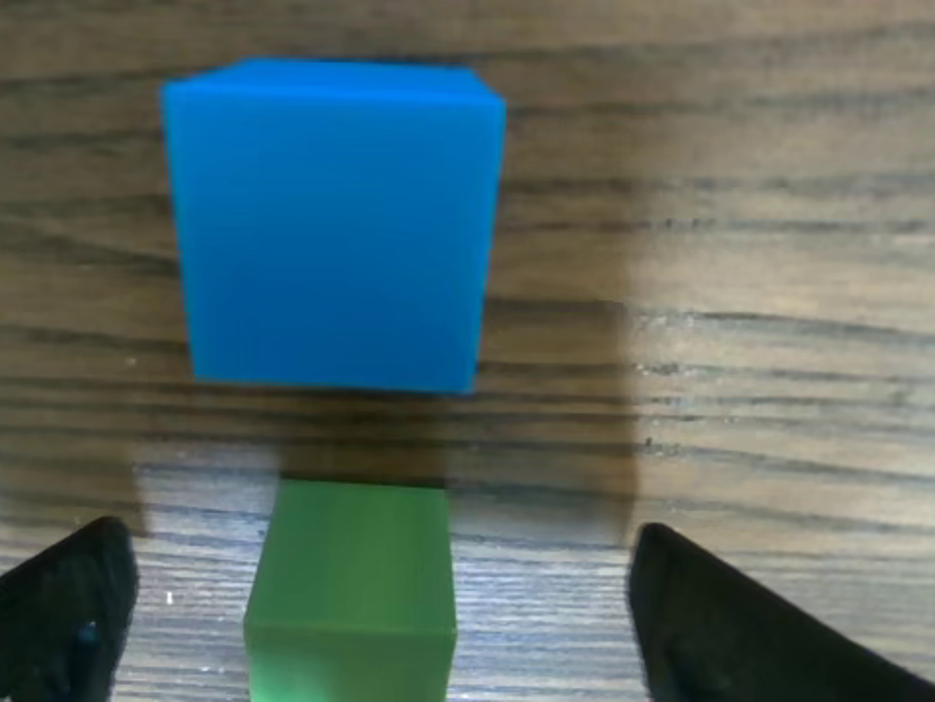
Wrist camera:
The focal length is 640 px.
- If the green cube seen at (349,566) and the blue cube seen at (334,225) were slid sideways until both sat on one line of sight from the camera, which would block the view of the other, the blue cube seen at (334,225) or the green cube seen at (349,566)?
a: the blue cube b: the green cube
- a
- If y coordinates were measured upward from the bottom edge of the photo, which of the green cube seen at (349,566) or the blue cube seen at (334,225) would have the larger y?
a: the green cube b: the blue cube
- b
